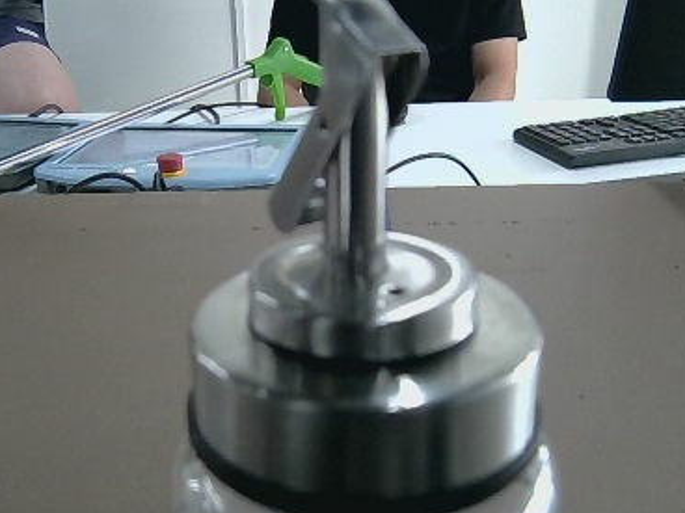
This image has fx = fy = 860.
Could you tell me how far apart the point at (192,417) and the point at (397,292) really are?
=> 1.3 inches
Please tell me the depth of the point at (397,292) as seen from the camera.
=> 4.6 inches
Along the viewing direction, how far away is the point at (373,82)?
=> 4.3 inches
Along the viewing direction, how far away is the point at (295,164)?
=> 4.7 inches
